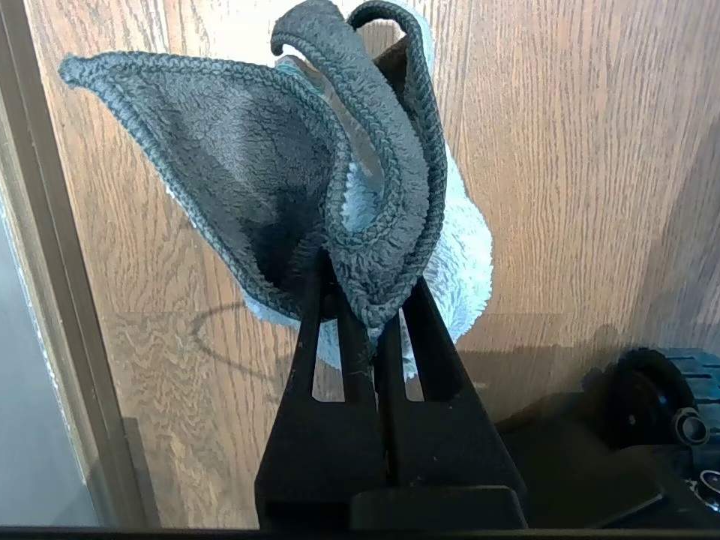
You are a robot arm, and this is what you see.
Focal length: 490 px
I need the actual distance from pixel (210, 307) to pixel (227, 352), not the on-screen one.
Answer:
About 0.057 m.
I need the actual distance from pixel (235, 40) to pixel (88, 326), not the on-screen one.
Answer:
About 0.317 m.
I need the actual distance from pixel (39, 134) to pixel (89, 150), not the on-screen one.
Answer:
About 0.042 m.
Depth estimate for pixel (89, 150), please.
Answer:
About 0.432 m.
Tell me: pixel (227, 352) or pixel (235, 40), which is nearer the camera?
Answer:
Pixel (235, 40).
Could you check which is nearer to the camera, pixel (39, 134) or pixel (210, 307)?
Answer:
Pixel (39, 134).
